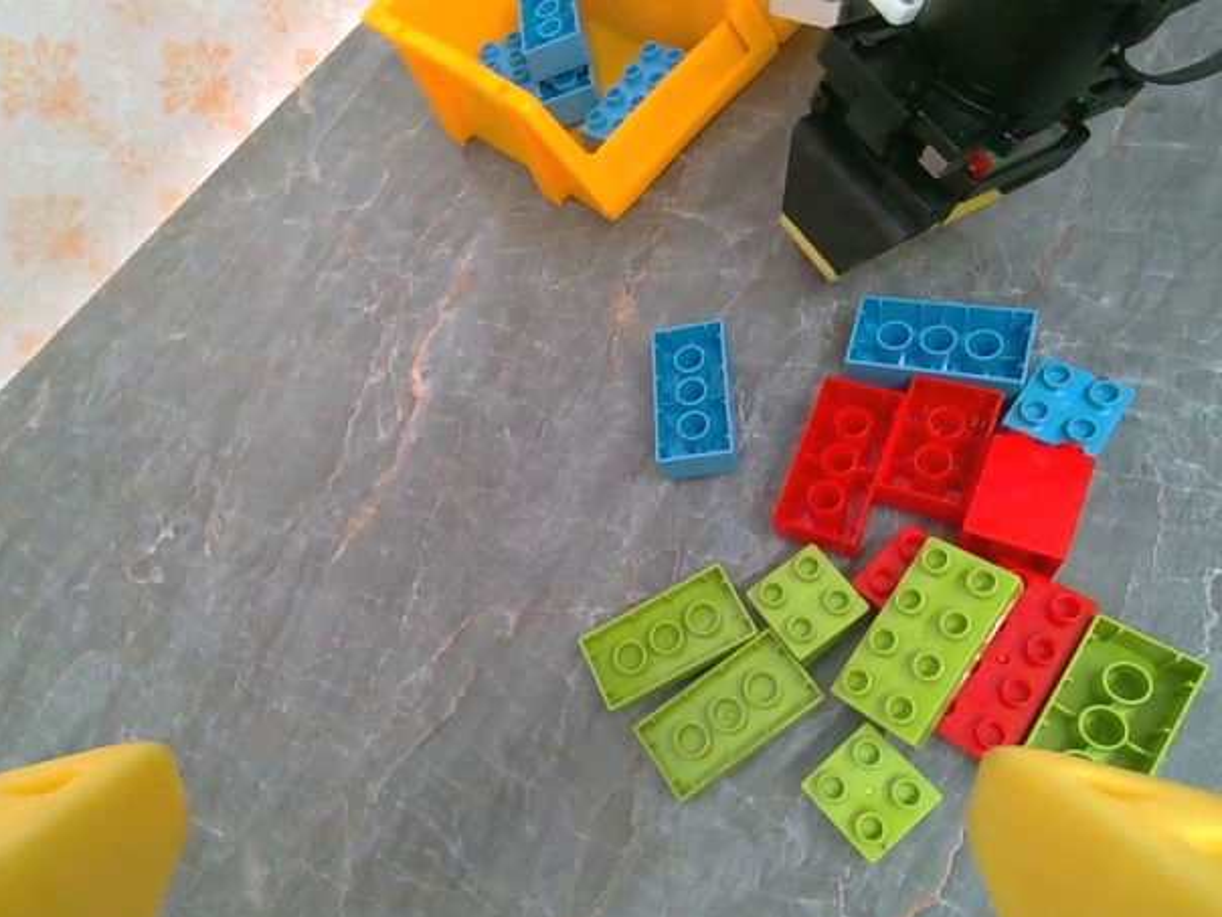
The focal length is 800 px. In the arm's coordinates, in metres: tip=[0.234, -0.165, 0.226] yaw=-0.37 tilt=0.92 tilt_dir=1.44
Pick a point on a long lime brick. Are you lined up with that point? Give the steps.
Long lime brick: pixel (688, 626)
Going straight down, the gripper lands at: (769, 829)
Error right in the picture ≈ -0.022 m
Error up in the picture ≈ 0.072 m
Picture right, in the arm's axes = (cos(yaw), sin(yaw)) = (cos(-0.37), sin(-0.37)) = (0.932, -0.362)
Picture up, in the arm's axes = (-sin(yaw), cos(yaw)) = (0.362, 0.932)
Move = error right × picture right + error up × picture up = -0.022 × (0.932, -0.362) + 0.072 × (0.362, 0.932) = (0.006, 0.075) m
Goal = tip + move = (0.234, -0.165) + (0.006, 0.075) = (0.240, -0.090) m
Distance to move = √(0.006² + 0.075²) = 0.075 m
Lined up (within 0.02 m)? 0.075 ≥ 0.02, so no
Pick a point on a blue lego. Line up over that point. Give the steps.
Blue lego: pixel (1067, 403)
Going straight down, the gripper lands at: (769, 829)
Error right in the picture ≈ 0.123 m
Error up in the picture ≈ 0.138 m
Picture right, in the arm's axes = (cos(yaw), sin(yaw)) = (cos(-0.37), sin(-0.37)) = (0.932, -0.362)
Picture up, in the arm's axes = (-sin(yaw), cos(yaw)) = (0.362, 0.932)
Move = error right × picture right + error up × picture up = 0.123 × (0.932, -0.362) + 0.138 × (0.362, 0.932) = (0.165, 0.084) m
Goal = tip + move = (0.234, -0.165) + (0.165, 0.084) = (0.399, -0.081) m
Distance to move = √(0.165² + 0.084²) = 0.185 m
Already lined up (within 0.02 m)? 0.185 ≥ 0.02, so no
